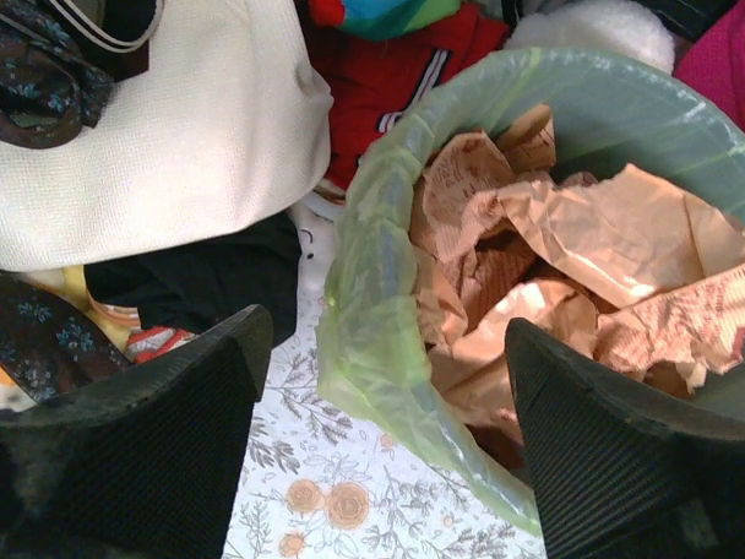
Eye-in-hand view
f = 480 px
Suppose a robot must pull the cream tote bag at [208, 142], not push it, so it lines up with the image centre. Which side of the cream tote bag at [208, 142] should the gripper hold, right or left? right
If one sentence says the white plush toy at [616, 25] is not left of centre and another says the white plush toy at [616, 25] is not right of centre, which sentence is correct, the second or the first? the first
